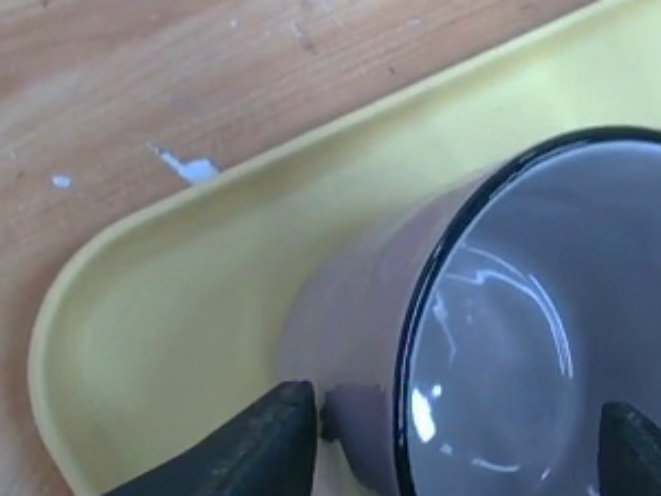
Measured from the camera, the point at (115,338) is 188 millimeters away.
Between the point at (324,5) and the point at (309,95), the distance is 23 millimeters.
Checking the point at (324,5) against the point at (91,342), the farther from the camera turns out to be the point at (324,5).
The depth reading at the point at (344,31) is 215 millimeters.
